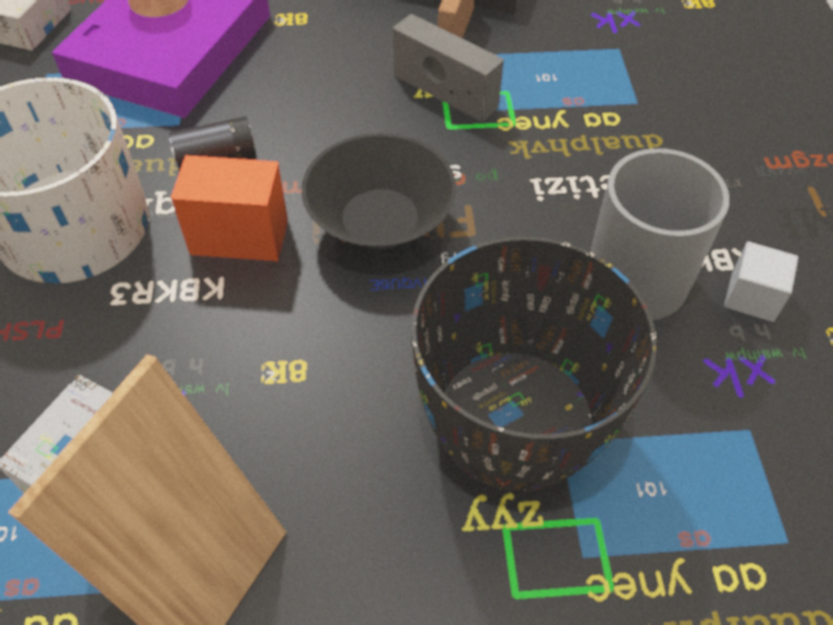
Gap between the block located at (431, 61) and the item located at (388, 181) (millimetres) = 83
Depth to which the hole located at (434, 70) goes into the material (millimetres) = 12
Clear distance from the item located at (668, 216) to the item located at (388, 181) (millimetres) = 100
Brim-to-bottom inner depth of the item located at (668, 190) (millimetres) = 88
